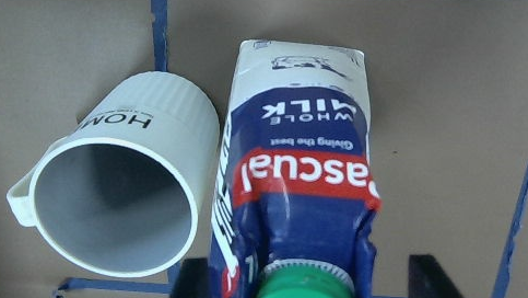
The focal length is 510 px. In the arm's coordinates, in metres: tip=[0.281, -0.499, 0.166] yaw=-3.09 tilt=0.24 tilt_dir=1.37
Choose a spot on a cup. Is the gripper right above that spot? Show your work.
Cup: at (113, 195)
Going straight down, the gripper lands at: (307, 280)
Offset right in the picture: about -0.117 m
Offset up in the picture: about -0.048 m (measured in the arm's xy plane; from this camera angle, the point appears above the landing spot)
Picture right, in the arm's axes = (cos(yaw), sin(yaw)) = (cos(-3.09), sin(-3.09)) = (-0.999, -0.052)
Picture up, in the arm's axes = (-sin(yaw), cos(yaw)) = (0.052, -0.999)
Move = offset right * picture right + offset up * picture up = -0.117 * (-0.999, -0.052) + (-0.048) * (0.052, -0.999) = (0.114, 0.054) m
Goal = tip + move = (0.281, -0.499) + (0.114, 0.054) = (0.395, -0.445) m
Length of the move = sqrt(0.114^2 + 0.054^2) = 0.126 m
Lined up (within 0.02 m)? 0.126 >= 0.02, so no
